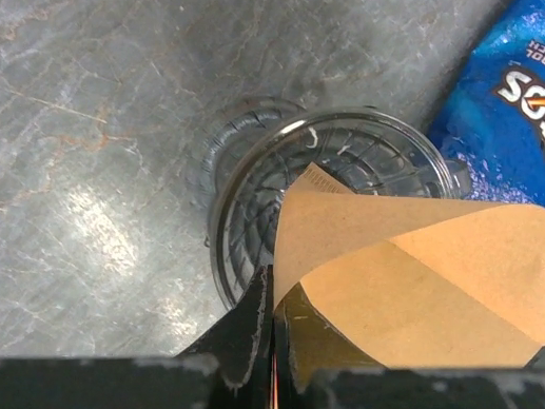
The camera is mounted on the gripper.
* **the dripper near (248, 189) distance from the spot at pixel (49, 153):** 19.6 cm.
* **more remote of the coffee filter near (416, 280) and the spot at pixel (110, 131):** The spot at pixel (110, 131).
* **estimated depth of the spot at pixel (473, 155):** 33.3 cm.
* **the spot at pixel (453, 171) compared to the dripper near (248, 189), nearer:** The dripper near (248, 189).
